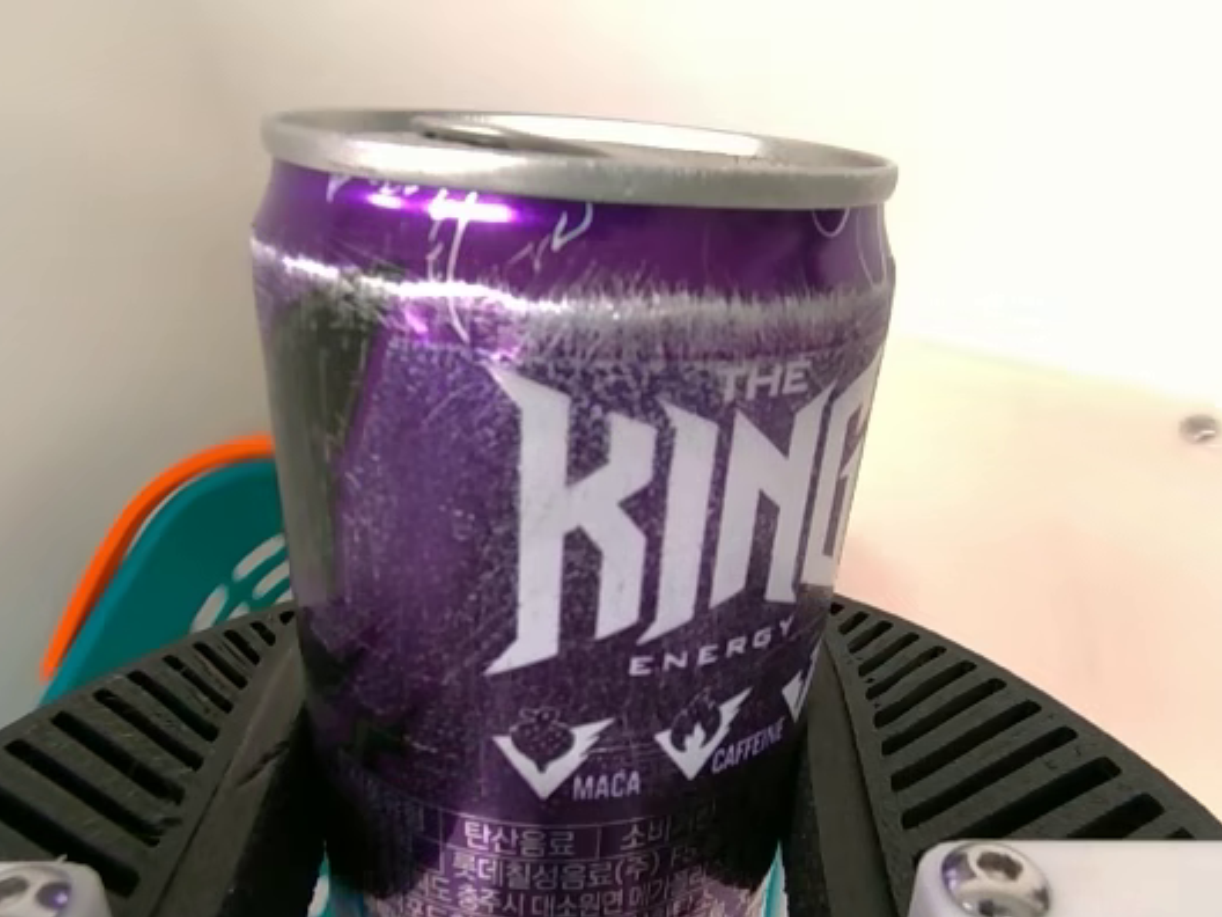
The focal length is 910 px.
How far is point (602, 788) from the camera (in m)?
0.082
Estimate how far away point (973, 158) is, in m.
0.357
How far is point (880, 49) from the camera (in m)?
0.330
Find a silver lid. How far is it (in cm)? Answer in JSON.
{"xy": [804, 184], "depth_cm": 6.4}
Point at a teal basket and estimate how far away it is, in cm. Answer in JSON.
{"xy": [209, 561], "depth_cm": 37.2}
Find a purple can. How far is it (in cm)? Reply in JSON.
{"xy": [572, 348], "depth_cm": 6.3}
